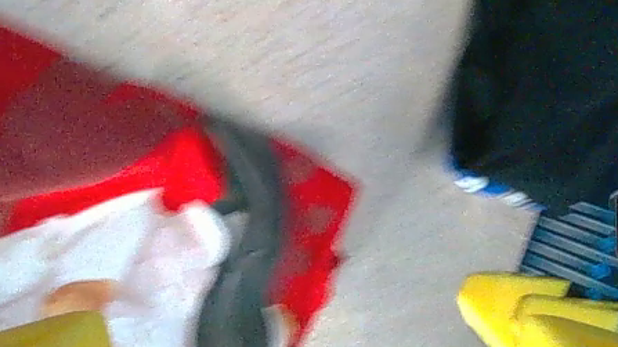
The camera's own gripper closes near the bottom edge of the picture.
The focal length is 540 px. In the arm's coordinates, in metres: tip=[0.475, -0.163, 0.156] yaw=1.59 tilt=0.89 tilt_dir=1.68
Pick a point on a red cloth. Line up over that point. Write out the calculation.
Red cloth: pixel (22, 136)
Spot straight below the gripper: (67, 191)
Gap right in the image ≈ -0.008 m
Gap up in the image ≈ 0.017 m
Image right, in the arm's axes = (cos(yaw), sin(yaw)) = (cos(1.59), sin(1.59)) = (-0.019, 1.000)
Image up, in the arm's axes = (-sin(yaw), cos(yaw)) = (-1.000, -0.019)
Move = gap right × image right + gap up × image up = -0.008 × (-0.019, 1.000) + 0.017 × (-1.000, -0.019) = (-0.017, -0.008) m
Goal = tip + move = (0.475, -0.163) + (-0.017, -0.008) = (0.458, -0.171) m
Distance to move = √((-0.017)² + (-0.008)²) = 0.019 m
Lined up already (within 0.02 m)? 0.019 < 0.02, so yes
